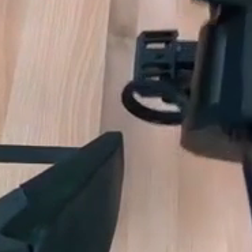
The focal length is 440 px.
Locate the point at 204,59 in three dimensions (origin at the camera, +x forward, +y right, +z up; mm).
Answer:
(208, 39, 32)

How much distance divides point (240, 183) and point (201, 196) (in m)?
0.04

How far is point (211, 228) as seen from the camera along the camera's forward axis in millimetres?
429

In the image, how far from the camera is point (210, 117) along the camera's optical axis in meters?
0.20

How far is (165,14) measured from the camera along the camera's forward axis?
53.3 cm

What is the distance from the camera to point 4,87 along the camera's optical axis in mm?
436

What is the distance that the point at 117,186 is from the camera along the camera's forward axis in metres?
0.11

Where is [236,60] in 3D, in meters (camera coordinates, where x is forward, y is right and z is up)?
(0.194, 0.050, 0.030)

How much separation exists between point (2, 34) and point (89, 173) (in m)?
0.41

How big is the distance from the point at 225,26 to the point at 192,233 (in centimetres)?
27.0

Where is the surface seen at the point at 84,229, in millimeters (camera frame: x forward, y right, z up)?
(85, -7, -19)

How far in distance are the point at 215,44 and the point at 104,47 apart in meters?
0.27

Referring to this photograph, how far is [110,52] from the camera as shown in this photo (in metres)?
0.51

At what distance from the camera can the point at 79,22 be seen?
0.47 m

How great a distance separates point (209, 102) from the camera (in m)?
0.20

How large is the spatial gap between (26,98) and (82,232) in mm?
361

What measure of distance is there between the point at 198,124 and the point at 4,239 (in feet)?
0.50

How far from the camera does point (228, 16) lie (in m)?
0.20
